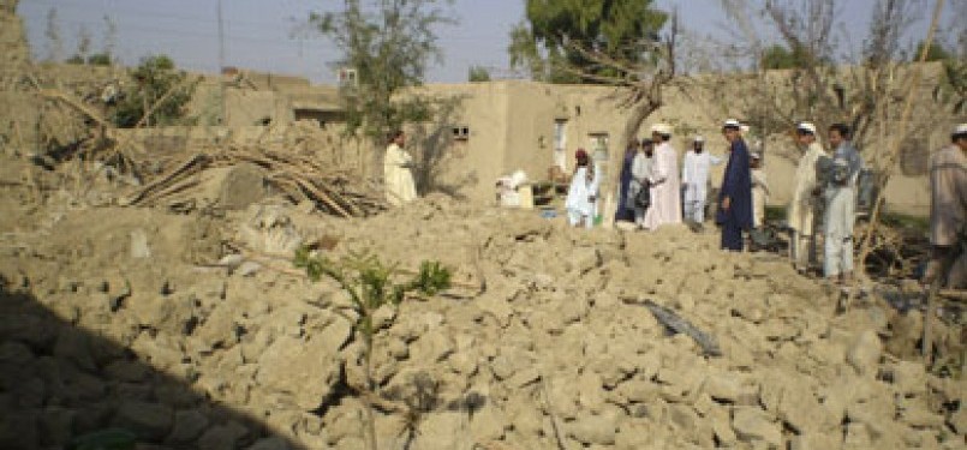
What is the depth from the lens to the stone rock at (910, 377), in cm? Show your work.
Edges: (893, 377), (927, 377)
Physical size across the view ≈ 19.5 cm
Apparent size = 927 − 893 = 34 px
Focal length ≈ 750 px
Distance from the camera = focal length × physical size / apparent size = 750 × 19.5 / 34 = 430.1 cm
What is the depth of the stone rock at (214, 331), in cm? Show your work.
Edges: (193, 340), (237, 324)
Physical size across the view ≈ 22.5 cm
Apparent size = √((237 − 193)² + (340 − 324)²) = 47 px
Distance from the camera = focal length × physical size / apparent size = 750 × 22.5 / 47 = 359.0 cm
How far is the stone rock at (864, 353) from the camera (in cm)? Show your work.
Edges: (870, 329), (870, 377)
Physical size across the view ≈ 29.1 cm
Apparent size = 377 − 329 = 48 px
Distance from the camera = focal length × physical size / apparent size = 750 × 29.1 / 48 = 454.7 cm
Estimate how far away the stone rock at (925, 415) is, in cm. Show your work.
Edges: (901, 412), (943, 422)
Physical size across the view ≈ 23.5 cm
Apparent size = √((943 − 901)² + (422 − 412)²) = 43 px
Distance from the camera = focal length × physical size / apparent size = 750 × 23.5 / 43 = 409.9 cm
